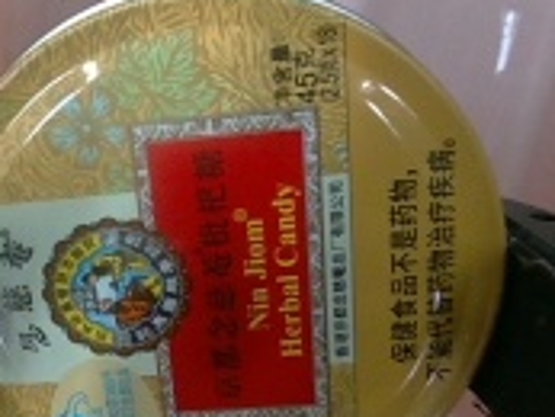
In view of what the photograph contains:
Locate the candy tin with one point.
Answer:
(222, 248)

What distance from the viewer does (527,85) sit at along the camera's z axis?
19.5cm

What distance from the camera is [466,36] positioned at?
19.0 centimetres

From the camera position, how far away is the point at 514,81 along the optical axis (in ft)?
0.638

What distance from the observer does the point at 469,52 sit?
0.191 meters

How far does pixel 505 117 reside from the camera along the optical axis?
0.647 ft
